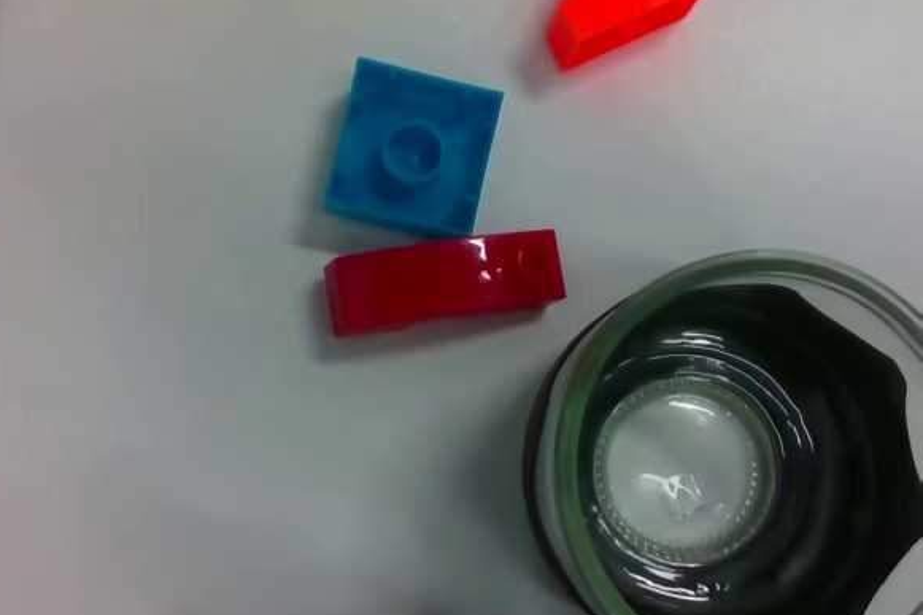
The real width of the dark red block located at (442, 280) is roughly 1.7 cm.
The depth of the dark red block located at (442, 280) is 20.2 cm.
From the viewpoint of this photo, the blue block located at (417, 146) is 20.6 cm away.
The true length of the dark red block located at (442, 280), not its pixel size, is 5.0 cm.
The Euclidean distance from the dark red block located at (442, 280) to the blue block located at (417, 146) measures 3.0 cm.
